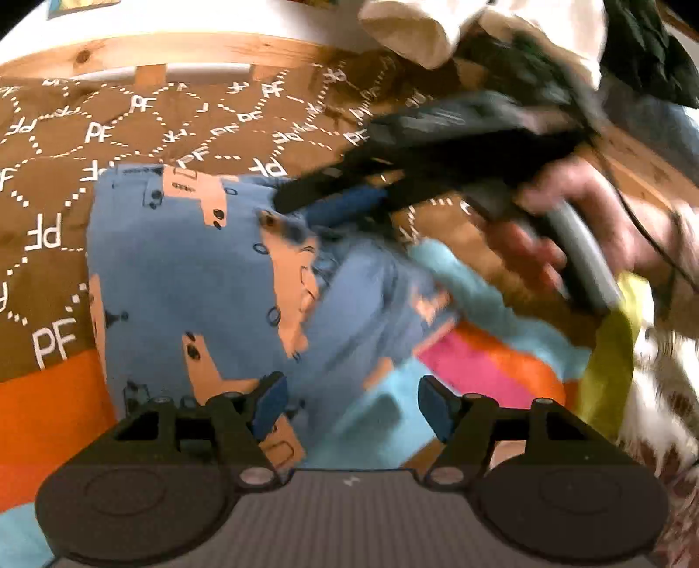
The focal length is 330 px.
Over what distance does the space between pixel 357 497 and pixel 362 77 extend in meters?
0.542

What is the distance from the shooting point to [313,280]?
199mm

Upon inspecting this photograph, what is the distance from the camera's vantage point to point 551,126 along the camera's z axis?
121mm

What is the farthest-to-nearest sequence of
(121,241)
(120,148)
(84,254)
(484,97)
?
(120,148), (84,254), (121,241), (484,97)

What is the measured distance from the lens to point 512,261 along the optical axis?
18.4 centimetres

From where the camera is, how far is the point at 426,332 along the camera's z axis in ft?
0.682

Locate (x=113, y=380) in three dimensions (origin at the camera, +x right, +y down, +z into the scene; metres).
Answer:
(-0.107, 0.034, 0.114)

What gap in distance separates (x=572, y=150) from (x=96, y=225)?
27.5 centimetres

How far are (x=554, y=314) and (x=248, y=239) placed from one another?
0.864 feet

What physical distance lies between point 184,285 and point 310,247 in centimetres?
8.7

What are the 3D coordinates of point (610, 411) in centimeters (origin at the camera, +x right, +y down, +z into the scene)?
(21.9, 9.1, 20.0)

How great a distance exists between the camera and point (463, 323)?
24.3cm

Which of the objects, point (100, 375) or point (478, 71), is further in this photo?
point (478, 71)

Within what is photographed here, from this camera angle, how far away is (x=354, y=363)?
17.5 cm

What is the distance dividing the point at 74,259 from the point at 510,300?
1.153 feet

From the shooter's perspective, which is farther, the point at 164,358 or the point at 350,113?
the point at 350,113

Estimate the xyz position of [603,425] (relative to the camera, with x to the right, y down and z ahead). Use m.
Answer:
(0.210, 0.102, 0.198)

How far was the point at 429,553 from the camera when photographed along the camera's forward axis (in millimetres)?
37

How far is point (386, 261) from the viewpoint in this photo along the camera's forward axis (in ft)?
0.746

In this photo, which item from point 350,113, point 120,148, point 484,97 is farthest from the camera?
point 350,113

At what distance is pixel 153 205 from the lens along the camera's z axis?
0.518ft

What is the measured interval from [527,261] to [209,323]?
0.183m

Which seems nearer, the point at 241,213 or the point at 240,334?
the point at 240,334
